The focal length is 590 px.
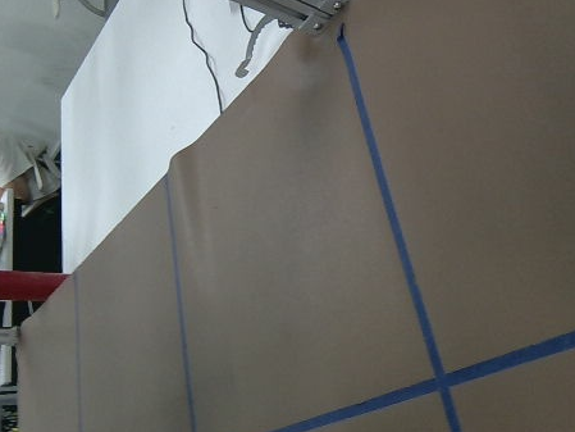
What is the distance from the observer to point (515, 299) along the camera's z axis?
1.342 ft

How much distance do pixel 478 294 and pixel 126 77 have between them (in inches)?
44.19

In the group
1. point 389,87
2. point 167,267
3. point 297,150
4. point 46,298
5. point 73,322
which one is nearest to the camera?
point 389,87

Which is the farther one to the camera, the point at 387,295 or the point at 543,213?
the point at 387,295

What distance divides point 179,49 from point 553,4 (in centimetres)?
86.3

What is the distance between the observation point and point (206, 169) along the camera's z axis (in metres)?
0.792

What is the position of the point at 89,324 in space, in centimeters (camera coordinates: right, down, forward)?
(-35.2, 19.3, 108.3)

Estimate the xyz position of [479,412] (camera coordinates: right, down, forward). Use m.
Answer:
(0.138, 0.141, 0.423)

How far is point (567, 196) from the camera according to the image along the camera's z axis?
385mm

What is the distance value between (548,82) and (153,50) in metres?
1.006

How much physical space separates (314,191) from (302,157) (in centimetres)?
4.5

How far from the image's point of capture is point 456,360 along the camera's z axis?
1.456 ft

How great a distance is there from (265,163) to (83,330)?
1.971ft

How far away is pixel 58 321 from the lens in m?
1.225

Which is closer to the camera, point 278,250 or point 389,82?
point 389,82

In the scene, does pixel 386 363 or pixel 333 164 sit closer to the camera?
pixel 386 363

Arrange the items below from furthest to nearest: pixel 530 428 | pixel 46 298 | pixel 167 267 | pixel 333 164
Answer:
pixel 46 298 → pixel 167 267 → pixel 333 164 → pixel 530 428

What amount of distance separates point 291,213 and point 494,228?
9.90 inches

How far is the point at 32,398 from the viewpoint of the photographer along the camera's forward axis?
4.271 feet

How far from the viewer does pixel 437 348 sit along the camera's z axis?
1.507 ft

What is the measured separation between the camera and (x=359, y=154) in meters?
0.555

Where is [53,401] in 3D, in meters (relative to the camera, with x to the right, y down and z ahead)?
(-0.455, 0.361, 1.192)

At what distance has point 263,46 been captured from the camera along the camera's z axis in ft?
2.902
